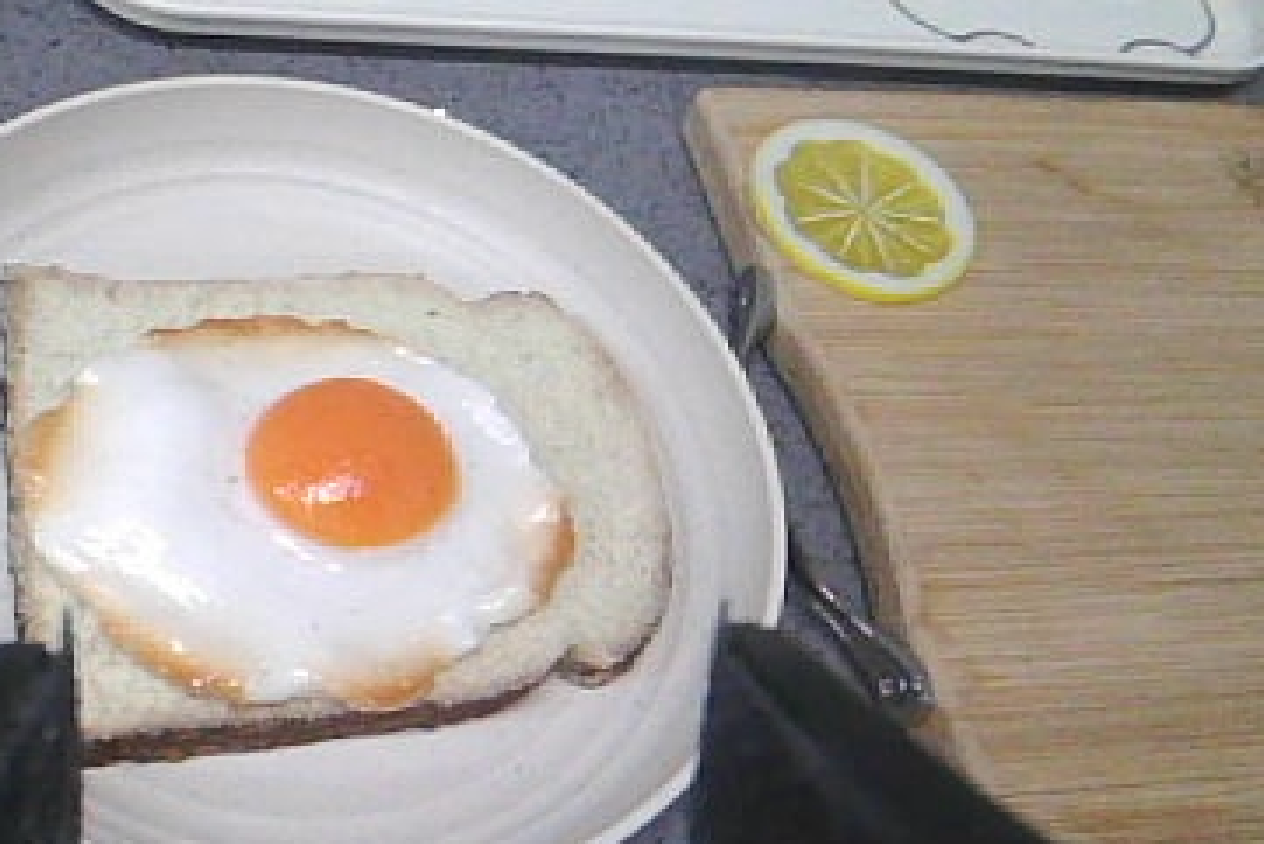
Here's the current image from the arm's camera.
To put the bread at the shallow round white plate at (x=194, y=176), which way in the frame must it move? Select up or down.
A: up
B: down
A

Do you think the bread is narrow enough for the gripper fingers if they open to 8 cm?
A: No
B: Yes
A

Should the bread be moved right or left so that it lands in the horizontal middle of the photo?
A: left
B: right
B

